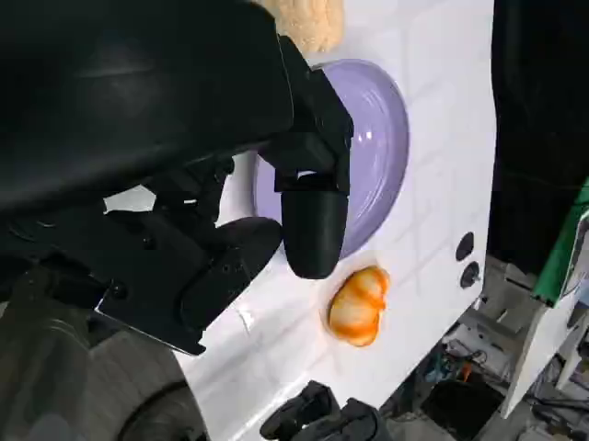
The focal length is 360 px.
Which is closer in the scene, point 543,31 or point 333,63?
point 333,63

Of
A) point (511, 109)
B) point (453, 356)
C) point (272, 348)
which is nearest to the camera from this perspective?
point (272, 348)

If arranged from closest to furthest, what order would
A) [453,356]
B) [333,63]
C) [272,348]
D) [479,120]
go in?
[333,63], [272,348], [479,120], [453,356]

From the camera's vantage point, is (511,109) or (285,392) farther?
(511,109)

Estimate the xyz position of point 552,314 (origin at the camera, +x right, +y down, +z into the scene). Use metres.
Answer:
(0.735, 0.271, 1.040)

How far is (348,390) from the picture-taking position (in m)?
0.551

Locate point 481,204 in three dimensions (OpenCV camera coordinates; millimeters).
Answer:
(320, -31, 632)

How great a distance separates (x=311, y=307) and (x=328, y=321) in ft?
0.145

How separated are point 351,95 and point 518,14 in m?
0.566

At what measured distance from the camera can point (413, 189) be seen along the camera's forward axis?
0.479 meters

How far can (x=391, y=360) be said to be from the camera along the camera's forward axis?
61.3 centimetres

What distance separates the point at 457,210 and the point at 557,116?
0.351m

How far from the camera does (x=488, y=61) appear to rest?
0.494m

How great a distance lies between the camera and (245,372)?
388 millimetres

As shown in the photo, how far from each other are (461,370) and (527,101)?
1.926m

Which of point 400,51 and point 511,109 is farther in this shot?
point 511,109

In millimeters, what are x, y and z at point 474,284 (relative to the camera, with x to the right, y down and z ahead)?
(359, 129, 739)

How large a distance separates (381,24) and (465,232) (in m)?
0.407

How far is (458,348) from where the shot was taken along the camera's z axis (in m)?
2.281

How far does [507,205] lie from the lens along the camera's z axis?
871 mm

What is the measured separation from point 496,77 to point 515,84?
40 mm

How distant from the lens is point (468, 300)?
75.3 centimetres

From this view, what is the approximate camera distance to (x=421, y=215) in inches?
20.21
